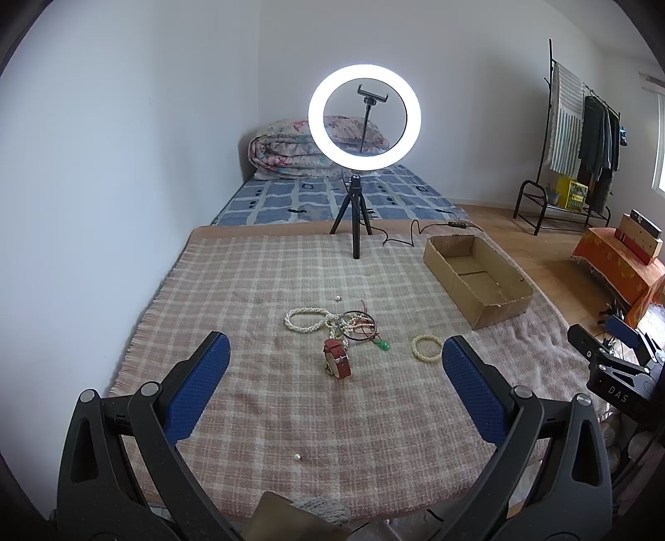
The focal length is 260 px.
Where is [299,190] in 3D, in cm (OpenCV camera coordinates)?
(-15.5, -32.4, 112.4)

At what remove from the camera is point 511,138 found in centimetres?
164.3

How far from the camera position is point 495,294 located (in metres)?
0.505

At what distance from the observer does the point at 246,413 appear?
0.996ft

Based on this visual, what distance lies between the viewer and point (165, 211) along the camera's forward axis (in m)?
0.548

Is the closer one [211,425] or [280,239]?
[211,425]

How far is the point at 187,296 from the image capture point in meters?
0.491

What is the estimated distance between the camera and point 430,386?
0.339 meters

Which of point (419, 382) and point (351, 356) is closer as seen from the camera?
point (419, 382)

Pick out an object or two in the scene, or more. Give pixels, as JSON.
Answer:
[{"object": "ring light", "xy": [365, 117]}]

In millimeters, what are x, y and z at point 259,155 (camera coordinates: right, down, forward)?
(-383, -547, 1199)

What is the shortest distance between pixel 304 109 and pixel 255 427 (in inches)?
69.52

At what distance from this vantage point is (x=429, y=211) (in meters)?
0.956

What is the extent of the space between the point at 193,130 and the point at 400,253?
0.735 metres

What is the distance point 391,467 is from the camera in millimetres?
239

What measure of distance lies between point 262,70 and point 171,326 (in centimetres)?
168.8

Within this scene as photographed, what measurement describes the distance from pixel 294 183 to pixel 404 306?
954 mm

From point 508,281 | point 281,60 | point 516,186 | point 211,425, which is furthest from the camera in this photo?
point 516,186
